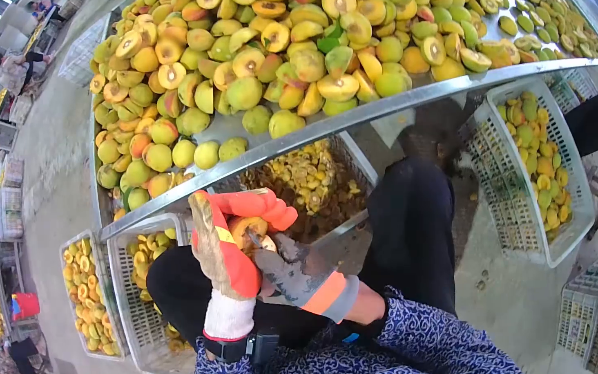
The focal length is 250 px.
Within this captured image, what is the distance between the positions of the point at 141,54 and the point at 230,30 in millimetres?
204

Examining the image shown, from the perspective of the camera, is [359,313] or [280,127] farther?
[280,127]

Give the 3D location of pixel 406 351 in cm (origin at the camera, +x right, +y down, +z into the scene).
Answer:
(15.7, 22.5, 27.5)

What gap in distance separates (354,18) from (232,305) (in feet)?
1.517

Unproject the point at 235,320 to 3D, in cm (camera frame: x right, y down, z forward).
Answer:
(-7.4, 15.9, 26.4)

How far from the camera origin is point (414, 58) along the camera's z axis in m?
0.422

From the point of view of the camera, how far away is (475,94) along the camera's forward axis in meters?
0.759

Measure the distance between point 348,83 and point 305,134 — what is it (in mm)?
113

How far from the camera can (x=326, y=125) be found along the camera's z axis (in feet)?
1.307

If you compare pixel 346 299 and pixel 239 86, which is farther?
pixel 239 86

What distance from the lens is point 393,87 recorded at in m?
0.391

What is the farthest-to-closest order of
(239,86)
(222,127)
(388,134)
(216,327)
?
(388,134) → (222,127) → (239,86) → (216,327)

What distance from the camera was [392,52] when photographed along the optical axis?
410 millimetres

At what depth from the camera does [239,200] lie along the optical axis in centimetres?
27.2

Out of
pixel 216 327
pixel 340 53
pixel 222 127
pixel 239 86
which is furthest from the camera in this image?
pixel 222 127

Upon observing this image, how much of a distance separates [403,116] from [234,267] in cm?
79.9

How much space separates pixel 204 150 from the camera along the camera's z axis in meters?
0.463

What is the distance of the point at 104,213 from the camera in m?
0.507

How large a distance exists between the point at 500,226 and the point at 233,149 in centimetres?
86.1

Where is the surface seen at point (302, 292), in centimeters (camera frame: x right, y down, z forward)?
(0.5, 11.8, 26.5)

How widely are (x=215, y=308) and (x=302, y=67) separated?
0.368m

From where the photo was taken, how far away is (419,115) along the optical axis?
812mm

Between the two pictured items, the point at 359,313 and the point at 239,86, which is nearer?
the point at 359,313
